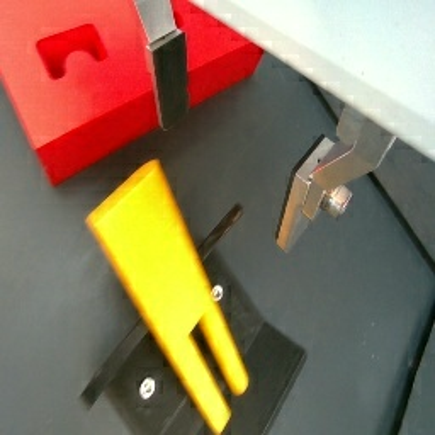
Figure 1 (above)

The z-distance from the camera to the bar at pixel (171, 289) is one hundred forty-five millimetres.
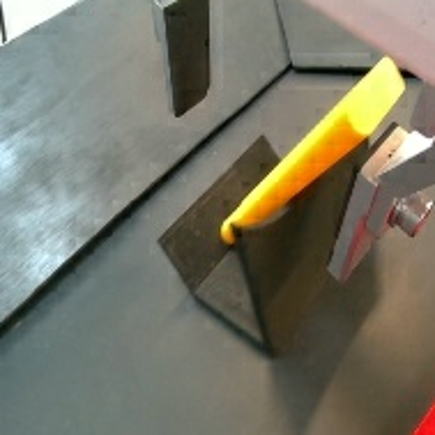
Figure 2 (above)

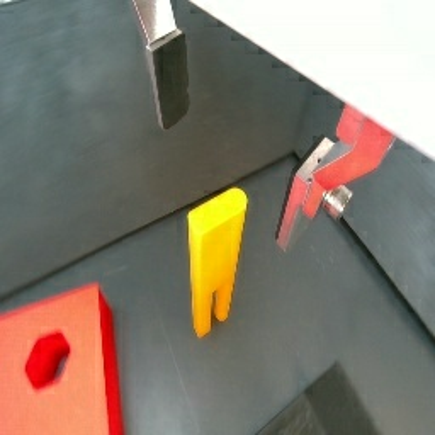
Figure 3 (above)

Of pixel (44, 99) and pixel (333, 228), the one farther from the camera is pixel (333, 228).
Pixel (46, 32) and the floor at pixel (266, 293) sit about three hundred fourteen millimetres from each other.
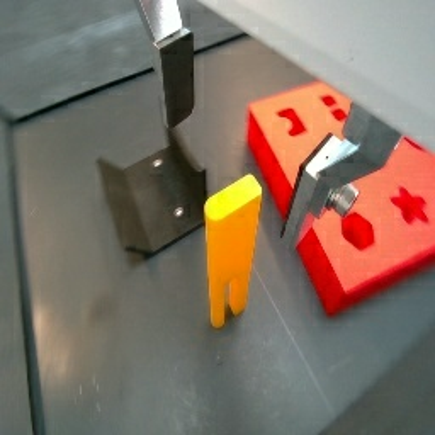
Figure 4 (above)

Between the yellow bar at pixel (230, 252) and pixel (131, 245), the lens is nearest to the yellow bar at pixel (230, 252).
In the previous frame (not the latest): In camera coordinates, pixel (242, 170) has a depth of three hundred seventy-two millimetres.
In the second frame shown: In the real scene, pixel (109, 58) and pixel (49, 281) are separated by two hundred five millimetres, point to point.
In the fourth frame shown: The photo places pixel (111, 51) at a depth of four hundred seventy-seven millimetres.
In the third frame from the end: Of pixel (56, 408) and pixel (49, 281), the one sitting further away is pixel (49, 281).
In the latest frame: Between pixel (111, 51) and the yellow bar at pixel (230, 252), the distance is four hundred nineteen millimetres.
